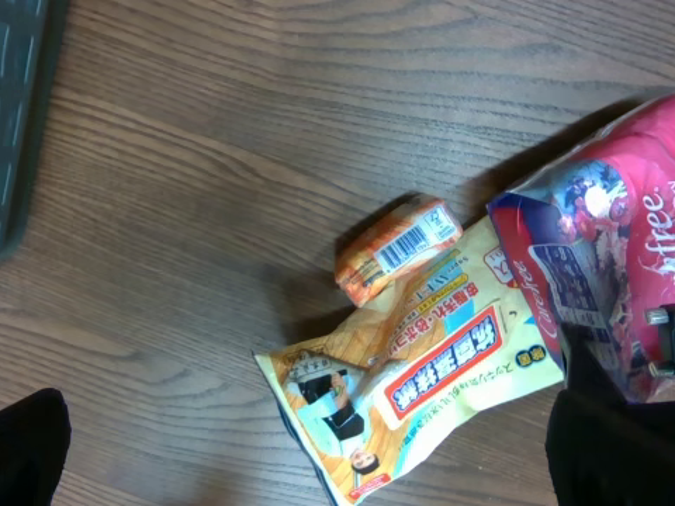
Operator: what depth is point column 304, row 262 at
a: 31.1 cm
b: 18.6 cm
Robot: a
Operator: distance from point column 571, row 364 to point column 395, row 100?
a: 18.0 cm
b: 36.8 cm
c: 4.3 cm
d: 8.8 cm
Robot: a
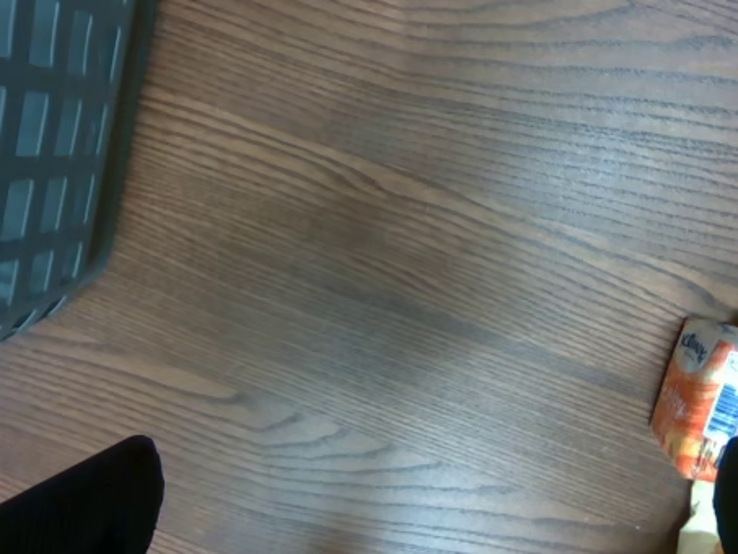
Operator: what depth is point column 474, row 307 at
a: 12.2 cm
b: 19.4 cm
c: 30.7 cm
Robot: c
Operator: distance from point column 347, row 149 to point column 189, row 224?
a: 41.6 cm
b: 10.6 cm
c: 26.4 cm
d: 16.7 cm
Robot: b
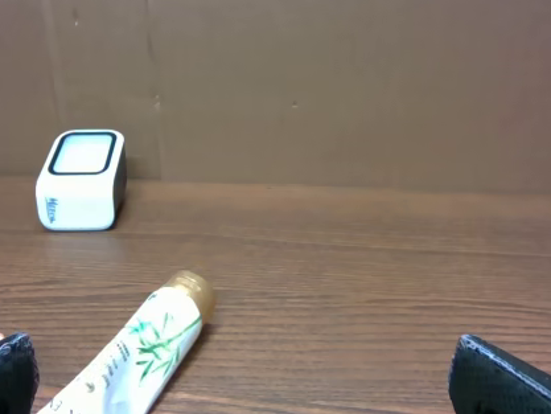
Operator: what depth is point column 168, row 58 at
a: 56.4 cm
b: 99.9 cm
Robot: a
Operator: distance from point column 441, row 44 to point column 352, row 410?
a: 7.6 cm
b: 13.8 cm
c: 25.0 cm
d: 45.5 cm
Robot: d
